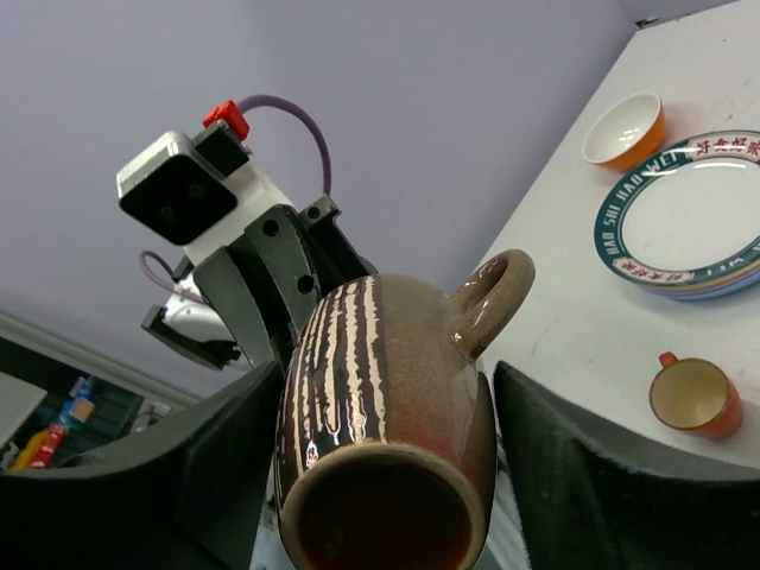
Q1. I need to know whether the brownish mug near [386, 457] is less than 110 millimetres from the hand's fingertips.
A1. yep

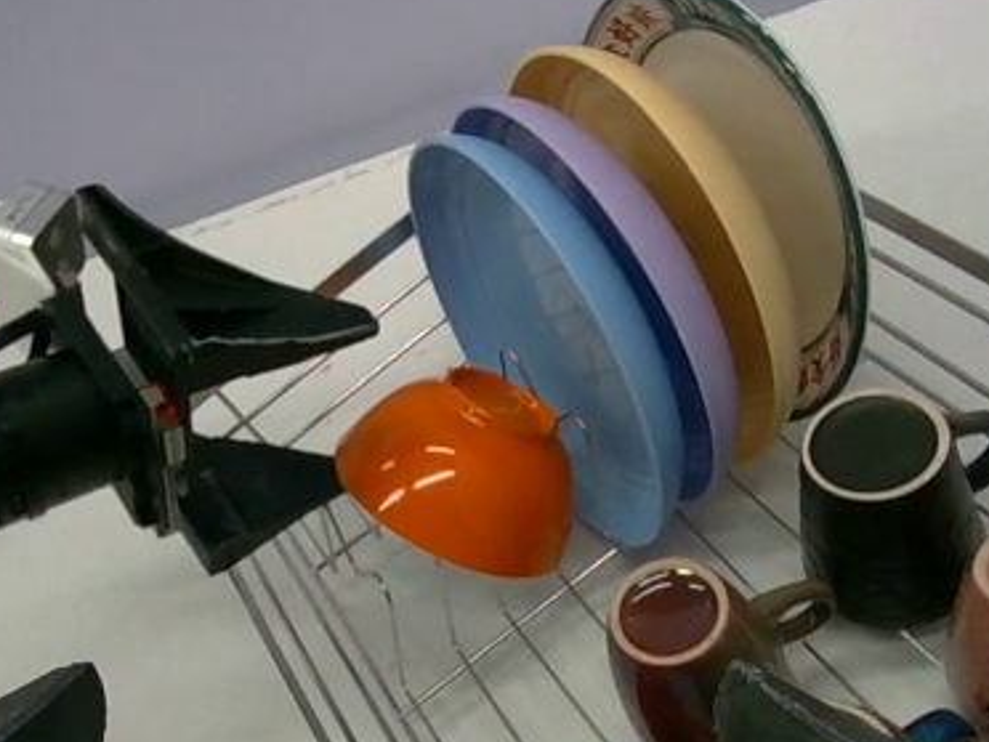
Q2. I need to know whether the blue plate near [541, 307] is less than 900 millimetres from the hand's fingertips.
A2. yep

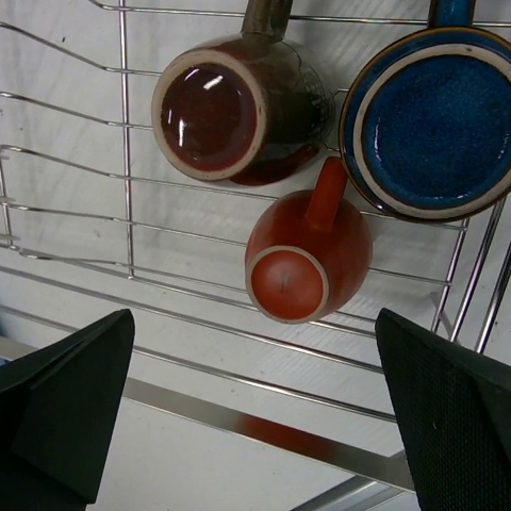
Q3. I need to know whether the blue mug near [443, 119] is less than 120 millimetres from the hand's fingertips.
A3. yep

